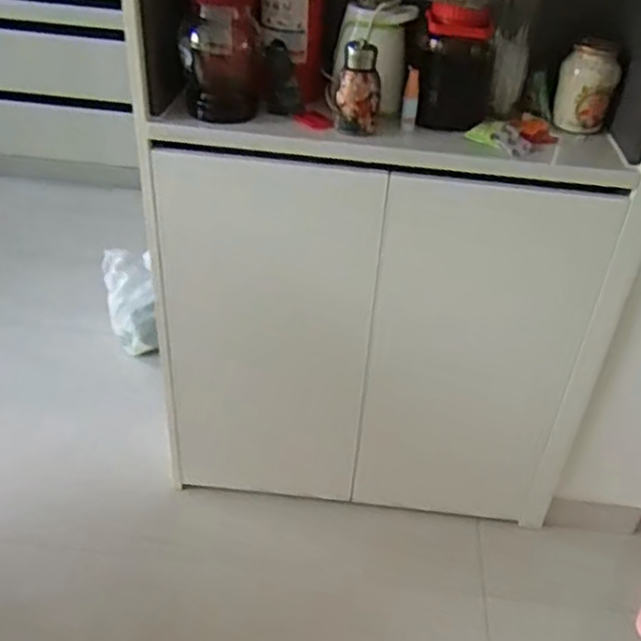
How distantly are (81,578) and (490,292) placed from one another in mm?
1011

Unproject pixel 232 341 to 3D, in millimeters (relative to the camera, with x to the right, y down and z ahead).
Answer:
(-173, 42, 1382)

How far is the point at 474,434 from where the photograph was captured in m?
1.510

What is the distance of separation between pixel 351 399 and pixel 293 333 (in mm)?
183

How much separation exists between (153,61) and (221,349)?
54.0 cm

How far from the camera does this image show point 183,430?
1.482 m

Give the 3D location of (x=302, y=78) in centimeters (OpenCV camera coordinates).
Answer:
(-3.2, -42.6, 124.1)

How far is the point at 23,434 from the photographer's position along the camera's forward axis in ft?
7.482

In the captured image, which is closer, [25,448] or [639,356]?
[639,356]

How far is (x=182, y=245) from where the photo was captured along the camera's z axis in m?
1.269

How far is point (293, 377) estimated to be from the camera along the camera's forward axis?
4.618ft

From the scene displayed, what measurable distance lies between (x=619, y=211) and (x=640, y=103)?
17.7cm

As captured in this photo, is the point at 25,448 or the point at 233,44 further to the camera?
the point at 25,448

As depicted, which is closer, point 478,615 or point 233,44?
point 233,44

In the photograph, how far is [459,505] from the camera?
1.573m

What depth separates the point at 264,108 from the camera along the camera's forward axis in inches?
47.94

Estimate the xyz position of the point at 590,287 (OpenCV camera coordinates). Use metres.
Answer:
(0.492, -0.061, 1.259)

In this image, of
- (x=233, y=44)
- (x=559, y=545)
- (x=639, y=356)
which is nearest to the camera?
(x=233, y=44)

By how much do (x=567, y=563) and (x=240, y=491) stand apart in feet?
2.401

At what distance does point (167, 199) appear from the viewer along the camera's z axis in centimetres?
123.4

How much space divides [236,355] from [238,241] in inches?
9.66

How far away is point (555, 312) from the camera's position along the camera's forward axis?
1317 millimetres

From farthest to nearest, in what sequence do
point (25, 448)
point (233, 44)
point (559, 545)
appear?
1. point (25, 448)
2. point (559, 545)
3. point (233, 44)
